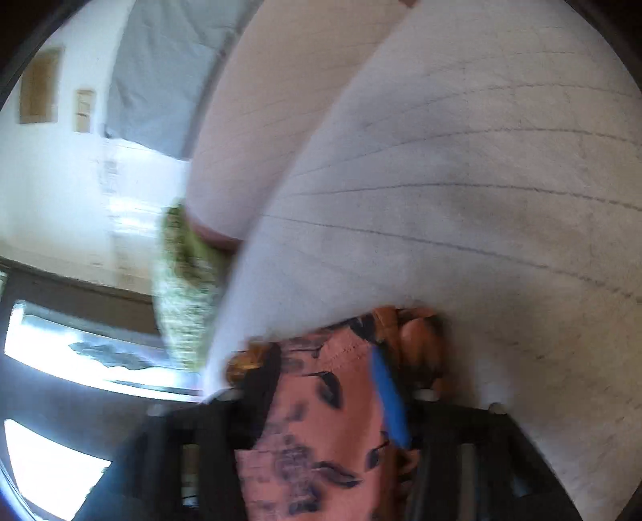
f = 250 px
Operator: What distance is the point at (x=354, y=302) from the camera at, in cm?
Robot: 17.9
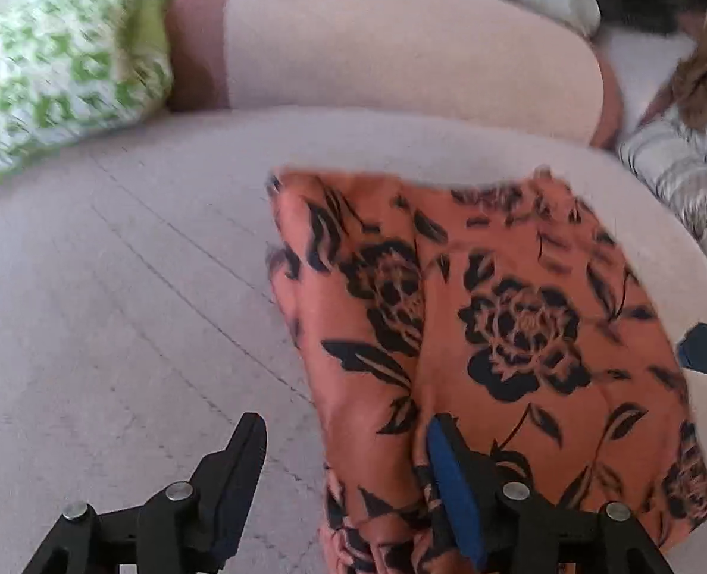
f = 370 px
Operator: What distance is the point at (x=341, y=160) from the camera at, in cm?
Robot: 32.6
